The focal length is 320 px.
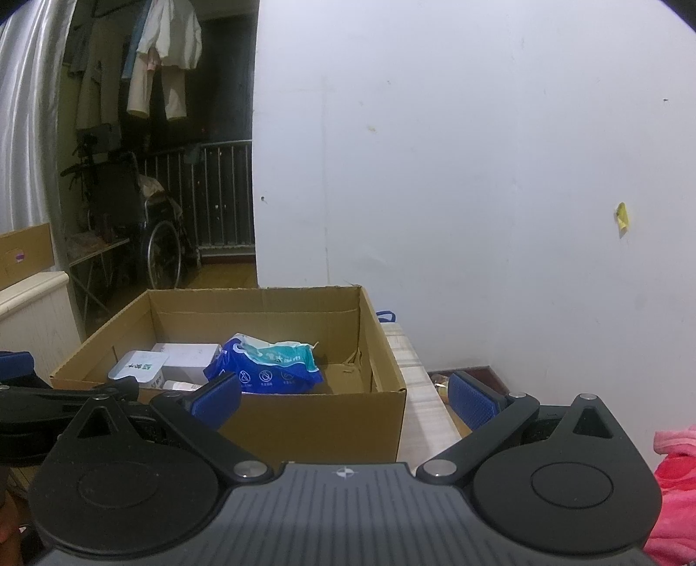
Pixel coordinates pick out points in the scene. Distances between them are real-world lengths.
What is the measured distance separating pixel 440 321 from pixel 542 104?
71.0 centimetres

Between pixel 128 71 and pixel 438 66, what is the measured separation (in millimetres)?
1641

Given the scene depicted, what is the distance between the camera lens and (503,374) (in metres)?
0.95

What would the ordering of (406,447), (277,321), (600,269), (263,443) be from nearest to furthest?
(263,443), (406,447), (277,321), (600,269)

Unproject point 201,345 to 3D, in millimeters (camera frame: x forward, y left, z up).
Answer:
(389, 190, -59)

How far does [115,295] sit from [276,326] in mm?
1913

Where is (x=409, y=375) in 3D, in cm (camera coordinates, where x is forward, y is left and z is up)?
(41.2, -8.2, -9.8)

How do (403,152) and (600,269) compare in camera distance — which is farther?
(403,152)

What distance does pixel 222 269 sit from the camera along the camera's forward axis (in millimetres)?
2302

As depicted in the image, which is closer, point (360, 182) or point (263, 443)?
point (263, 443)

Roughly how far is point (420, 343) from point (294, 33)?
1.00 metres

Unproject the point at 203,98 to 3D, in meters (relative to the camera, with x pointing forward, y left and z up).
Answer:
(1.941, 1.092, 1.532)

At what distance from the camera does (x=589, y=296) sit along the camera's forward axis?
0.57 m

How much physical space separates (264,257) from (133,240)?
1130 millimetres

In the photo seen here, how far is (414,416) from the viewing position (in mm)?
335

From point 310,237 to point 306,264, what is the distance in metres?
0.07

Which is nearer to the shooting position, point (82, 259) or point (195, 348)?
point (195, 348)

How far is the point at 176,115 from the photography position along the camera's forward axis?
1627mm

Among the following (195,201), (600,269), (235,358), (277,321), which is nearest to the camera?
(235,358)

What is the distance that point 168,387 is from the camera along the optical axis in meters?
0.30

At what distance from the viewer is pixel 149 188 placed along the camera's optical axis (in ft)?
4.95

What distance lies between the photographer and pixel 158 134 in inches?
78.27

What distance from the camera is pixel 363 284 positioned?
0.91m
